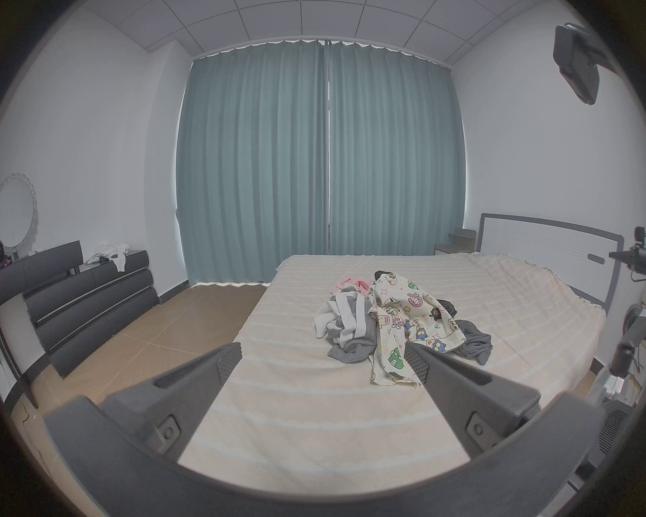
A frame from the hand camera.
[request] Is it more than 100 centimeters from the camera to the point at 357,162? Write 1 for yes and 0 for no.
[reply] 1
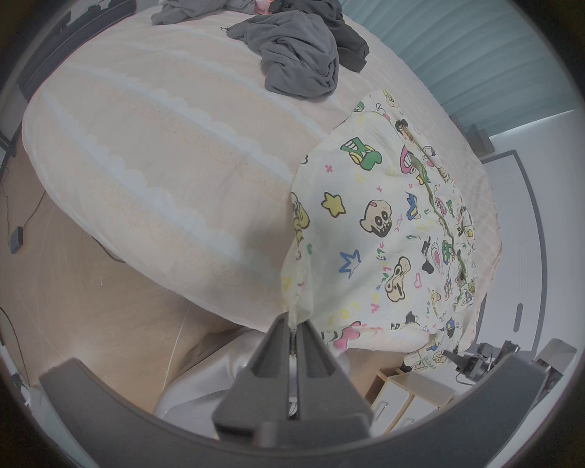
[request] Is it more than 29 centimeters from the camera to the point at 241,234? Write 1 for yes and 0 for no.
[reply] 0
